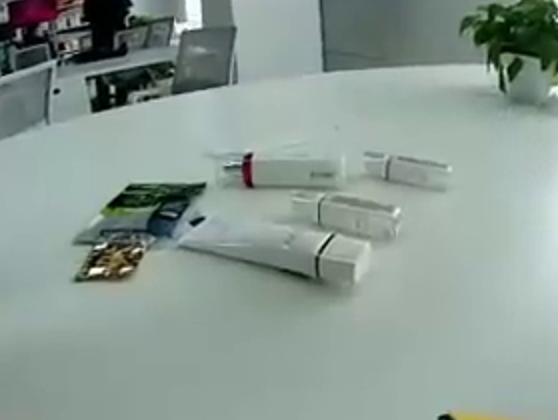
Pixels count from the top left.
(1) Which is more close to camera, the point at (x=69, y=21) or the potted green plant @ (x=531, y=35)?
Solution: The potted green plant @ (x=531, y=35).
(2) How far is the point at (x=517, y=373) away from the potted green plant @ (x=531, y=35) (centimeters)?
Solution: 96.3 cm.
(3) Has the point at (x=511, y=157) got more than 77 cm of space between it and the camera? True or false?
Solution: False.
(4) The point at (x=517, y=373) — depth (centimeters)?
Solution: 24.7 cm.
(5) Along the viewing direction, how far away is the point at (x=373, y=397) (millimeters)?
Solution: 246 mm.
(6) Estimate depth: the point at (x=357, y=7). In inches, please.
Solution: 135.4 in.
